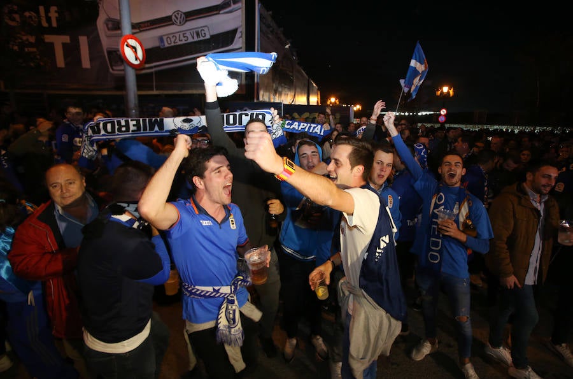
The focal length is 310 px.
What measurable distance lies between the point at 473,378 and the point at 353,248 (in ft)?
7.99

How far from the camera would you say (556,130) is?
25906 mm

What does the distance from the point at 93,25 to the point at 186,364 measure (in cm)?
1925

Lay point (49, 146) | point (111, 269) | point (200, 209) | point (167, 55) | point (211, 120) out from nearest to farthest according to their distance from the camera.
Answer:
point (111, 269) → point (200, 209) → point (211, 120) → point (49, 146) → point (167, 55)

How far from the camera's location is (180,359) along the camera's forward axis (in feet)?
12.2

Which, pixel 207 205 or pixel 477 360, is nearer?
pixel 207 205

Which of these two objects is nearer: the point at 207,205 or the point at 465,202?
the point at 207,205

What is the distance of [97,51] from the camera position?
55.5 ft

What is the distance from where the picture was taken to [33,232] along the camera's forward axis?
2.59 meters

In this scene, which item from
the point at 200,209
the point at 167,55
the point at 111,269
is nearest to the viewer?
the point at 111,269

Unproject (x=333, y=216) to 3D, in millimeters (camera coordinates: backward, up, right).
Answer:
(-3674, -317, 562)

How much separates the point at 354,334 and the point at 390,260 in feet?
1.98

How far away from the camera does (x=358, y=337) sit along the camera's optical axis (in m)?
2.30

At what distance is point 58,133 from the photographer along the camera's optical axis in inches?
262

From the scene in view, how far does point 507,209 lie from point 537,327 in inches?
83.4

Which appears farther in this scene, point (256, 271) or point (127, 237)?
point (256, 271)

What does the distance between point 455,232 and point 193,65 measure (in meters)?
17.6

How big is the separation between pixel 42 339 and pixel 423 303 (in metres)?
4.05

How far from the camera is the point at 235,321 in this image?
99.2 inches

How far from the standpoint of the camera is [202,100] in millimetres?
11281

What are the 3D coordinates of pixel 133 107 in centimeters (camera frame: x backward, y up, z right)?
(-707, 186, -349)

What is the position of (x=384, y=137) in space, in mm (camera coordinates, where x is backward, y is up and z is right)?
(-10180, 1713, 3227)

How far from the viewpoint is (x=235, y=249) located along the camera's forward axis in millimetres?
2777
